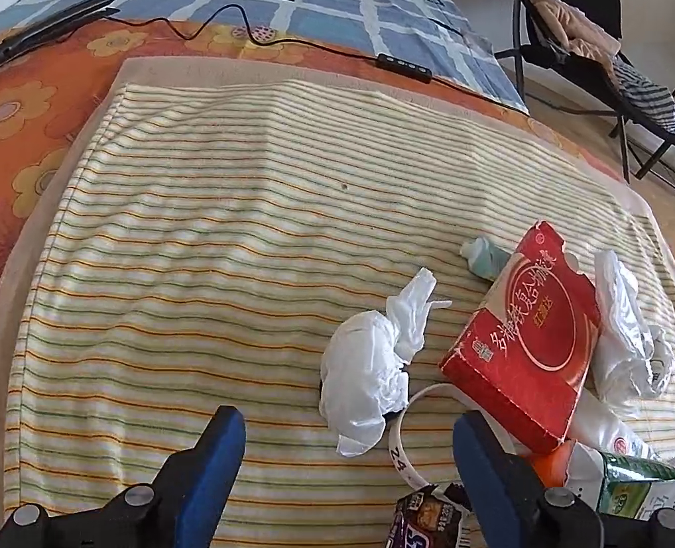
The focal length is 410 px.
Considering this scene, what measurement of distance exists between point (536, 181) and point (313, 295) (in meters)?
0.266

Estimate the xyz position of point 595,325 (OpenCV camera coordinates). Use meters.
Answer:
(0.167, 0.030, 0.226)

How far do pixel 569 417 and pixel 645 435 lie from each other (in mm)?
128

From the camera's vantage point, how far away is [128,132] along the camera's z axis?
0.251 meters

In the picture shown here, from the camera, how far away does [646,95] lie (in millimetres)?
758

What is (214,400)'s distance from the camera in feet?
0.555

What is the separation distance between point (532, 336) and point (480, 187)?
0.493 feet

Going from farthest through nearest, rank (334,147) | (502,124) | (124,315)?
1. (502,124)
2. (334,147)
3. (124,315)

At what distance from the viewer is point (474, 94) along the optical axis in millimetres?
478

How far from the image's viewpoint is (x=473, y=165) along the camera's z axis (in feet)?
1.073

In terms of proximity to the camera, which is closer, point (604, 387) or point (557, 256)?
point (604, 387)

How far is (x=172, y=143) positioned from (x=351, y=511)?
0.248 metres

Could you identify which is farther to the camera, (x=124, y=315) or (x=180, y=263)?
(x=180, y=263)

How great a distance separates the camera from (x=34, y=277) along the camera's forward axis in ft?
0.574

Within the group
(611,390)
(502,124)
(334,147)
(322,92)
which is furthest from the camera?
(502,124)

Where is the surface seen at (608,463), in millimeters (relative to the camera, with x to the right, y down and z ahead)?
(124, 84, 142)

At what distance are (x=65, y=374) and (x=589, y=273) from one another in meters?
0.378

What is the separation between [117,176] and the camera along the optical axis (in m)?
0.229

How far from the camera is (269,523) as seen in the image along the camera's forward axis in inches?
5.75

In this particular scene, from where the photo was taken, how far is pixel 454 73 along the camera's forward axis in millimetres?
550

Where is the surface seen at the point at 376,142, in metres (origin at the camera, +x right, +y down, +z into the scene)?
(0.030, -0.103, 0.307)

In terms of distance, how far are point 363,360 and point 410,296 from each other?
4.3 cm

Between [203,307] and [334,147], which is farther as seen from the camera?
[334,147]
